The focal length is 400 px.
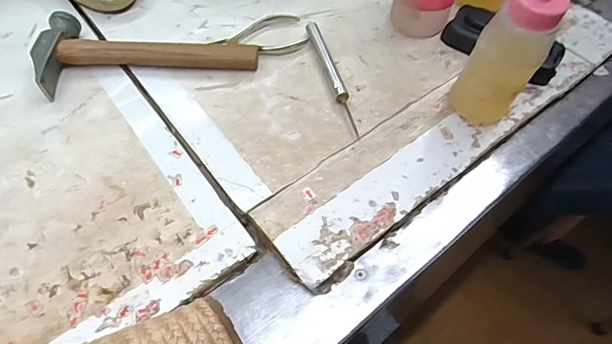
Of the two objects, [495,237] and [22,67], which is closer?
[22,67]

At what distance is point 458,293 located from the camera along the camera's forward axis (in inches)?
49.00

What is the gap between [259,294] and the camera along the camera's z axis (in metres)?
0.284

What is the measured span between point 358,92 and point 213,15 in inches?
7.15

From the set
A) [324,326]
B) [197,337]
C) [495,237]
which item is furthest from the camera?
[495,237]

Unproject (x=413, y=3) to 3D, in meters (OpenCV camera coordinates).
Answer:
(0.102, -0.160, 0.381)

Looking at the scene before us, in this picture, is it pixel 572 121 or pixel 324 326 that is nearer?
pixel 324 326

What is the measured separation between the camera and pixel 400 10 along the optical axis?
0.393 m

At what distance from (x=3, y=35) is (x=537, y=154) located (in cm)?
52.3

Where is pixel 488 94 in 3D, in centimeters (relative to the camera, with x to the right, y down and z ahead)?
(14.4, -6.2, 31.8)

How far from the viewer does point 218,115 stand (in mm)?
351

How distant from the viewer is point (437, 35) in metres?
0.410

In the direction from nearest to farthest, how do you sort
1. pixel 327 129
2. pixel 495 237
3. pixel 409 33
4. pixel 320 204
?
pixel 320 204 → pixel 327 129 → pixel 409 33 → pixel 495 237

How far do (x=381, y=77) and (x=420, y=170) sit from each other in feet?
0.344

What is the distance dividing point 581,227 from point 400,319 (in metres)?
0.627

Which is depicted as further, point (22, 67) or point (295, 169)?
point (22, 67)

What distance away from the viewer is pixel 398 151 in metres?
0.334

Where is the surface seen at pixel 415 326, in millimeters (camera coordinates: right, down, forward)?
(280, 398, 1031)

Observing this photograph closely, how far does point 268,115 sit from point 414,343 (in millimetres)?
876

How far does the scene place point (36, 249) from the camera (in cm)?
27.9

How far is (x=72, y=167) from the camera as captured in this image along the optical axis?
1.038 ft

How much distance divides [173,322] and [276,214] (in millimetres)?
114

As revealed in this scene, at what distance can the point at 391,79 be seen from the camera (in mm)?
376
